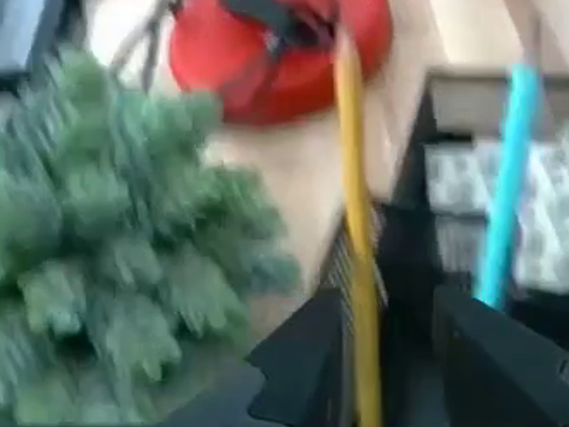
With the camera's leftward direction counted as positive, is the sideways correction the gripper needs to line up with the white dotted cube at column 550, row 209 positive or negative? Negative
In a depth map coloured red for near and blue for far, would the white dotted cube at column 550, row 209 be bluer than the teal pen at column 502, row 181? Yes
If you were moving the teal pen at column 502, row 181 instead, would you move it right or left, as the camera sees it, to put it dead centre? Left
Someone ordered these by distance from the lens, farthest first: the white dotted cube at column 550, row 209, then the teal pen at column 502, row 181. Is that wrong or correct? Correct
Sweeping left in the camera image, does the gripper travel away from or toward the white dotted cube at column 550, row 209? Away from
